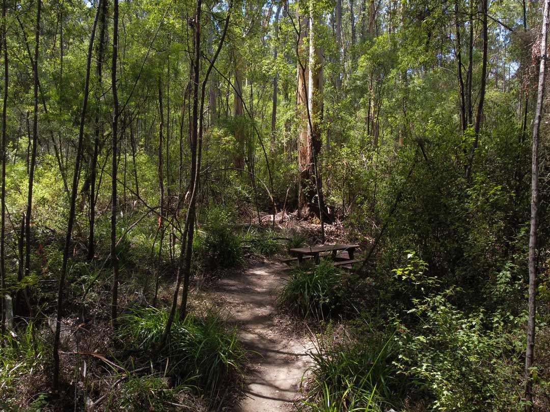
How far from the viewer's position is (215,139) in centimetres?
1119

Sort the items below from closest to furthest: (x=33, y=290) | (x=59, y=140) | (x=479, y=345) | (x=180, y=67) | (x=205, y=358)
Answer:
(x=479, y=345)
(x=205, y=358)
(x=33, y=290)
(x=59, y=140)
(x=180, y=67)

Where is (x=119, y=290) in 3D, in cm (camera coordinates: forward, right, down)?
(545, -238, 129)

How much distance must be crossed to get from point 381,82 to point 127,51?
999 cm

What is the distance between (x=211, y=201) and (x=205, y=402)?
7517 mm

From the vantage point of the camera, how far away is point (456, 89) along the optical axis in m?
17.7

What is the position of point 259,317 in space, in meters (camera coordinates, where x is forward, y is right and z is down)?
(5.38, -0.23, 1.69)

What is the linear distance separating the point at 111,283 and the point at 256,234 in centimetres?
420

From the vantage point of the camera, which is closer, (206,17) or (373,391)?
(373,391)

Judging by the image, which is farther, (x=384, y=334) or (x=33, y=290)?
(x=33, y=290)

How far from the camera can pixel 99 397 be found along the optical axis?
3.54 m

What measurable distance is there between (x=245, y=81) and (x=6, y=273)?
67.0 feet

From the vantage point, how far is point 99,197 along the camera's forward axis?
1075 centimetres

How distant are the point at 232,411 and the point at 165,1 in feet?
24.0

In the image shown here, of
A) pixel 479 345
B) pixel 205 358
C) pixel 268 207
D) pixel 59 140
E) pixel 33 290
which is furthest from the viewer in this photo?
pixel 268 207

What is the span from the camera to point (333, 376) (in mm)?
3562

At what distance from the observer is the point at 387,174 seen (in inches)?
277

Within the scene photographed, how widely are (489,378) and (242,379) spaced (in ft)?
7.92

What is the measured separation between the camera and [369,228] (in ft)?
23.7

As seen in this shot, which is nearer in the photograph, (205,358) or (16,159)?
(205,358)

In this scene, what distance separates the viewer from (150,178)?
37.8ft

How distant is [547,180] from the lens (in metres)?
4.20

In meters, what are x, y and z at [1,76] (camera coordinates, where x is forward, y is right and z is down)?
(11.19, -8.58, -4.07)
